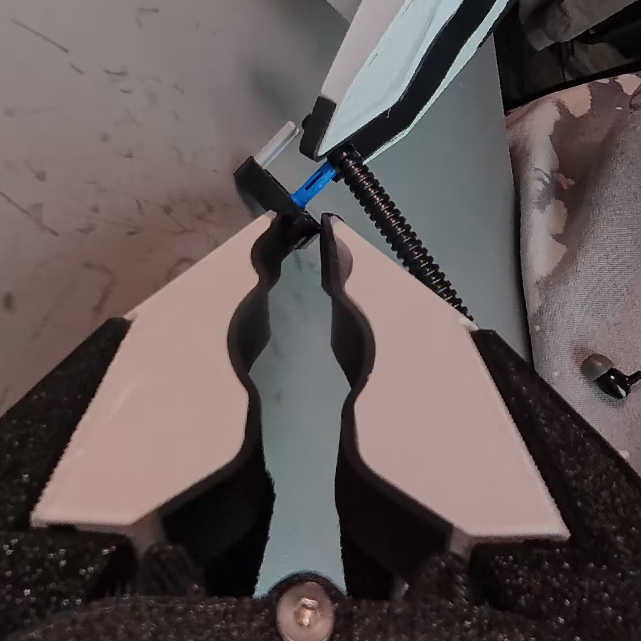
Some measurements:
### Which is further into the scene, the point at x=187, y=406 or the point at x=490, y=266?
point at x=490, y=266

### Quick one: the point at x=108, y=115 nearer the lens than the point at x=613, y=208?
Yes.

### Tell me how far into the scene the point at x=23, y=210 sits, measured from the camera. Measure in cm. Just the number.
11.3

